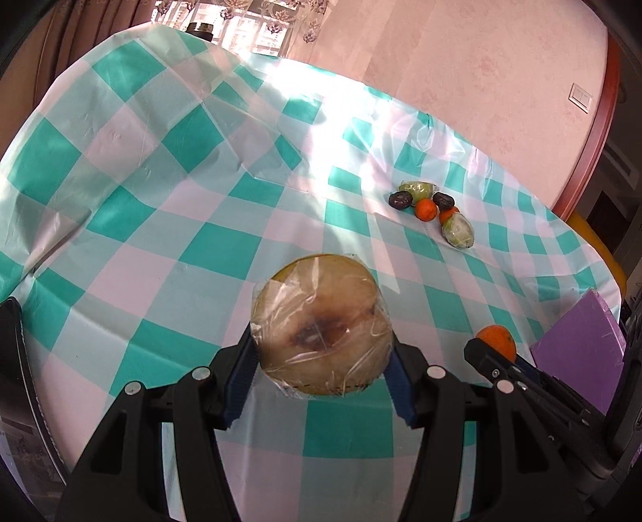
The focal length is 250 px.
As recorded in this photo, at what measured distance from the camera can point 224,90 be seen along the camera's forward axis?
0.238 m

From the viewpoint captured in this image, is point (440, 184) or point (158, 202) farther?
point (440, 184)

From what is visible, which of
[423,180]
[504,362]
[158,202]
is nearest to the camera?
[504,362]

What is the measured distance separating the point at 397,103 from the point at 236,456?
511 millimetres

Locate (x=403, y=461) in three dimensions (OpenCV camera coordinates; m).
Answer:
(0.050, 0.119, 0.107)

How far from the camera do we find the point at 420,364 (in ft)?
0.262

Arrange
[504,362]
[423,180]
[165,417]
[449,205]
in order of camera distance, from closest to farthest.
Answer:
[165,417] < [504,362] < [449,205] < [423,180]

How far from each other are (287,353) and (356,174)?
0.364 meters

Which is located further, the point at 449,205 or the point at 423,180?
the point at 423,180

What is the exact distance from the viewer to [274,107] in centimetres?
34.4

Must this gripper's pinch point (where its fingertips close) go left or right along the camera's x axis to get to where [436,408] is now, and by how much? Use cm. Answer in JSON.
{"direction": "right", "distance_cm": 3.4}

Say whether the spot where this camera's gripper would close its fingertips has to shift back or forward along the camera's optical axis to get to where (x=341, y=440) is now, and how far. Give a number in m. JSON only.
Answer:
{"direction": "back", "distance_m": 0.018}

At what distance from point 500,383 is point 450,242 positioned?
0.323 metres

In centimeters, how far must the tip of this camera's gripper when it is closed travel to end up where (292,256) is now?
9.4

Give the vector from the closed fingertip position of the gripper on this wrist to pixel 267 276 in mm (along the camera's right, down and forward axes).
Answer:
(-40, -26, 55)

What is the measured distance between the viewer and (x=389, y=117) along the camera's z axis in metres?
0.379

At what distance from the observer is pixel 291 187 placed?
307 millimetres

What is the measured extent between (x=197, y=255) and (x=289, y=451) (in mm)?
151

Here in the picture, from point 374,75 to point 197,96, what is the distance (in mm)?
826

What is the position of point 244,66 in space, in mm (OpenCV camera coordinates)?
(-129, -340, 309)

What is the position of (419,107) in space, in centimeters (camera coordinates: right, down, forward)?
(40.3, -63.2, 79.3)

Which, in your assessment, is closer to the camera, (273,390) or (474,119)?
(273,390)

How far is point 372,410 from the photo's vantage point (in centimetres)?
13.1

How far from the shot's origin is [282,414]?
11.5 cm

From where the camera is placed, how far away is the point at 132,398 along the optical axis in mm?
53

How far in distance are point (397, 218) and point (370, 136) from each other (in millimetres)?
170

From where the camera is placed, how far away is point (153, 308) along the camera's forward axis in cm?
13.2
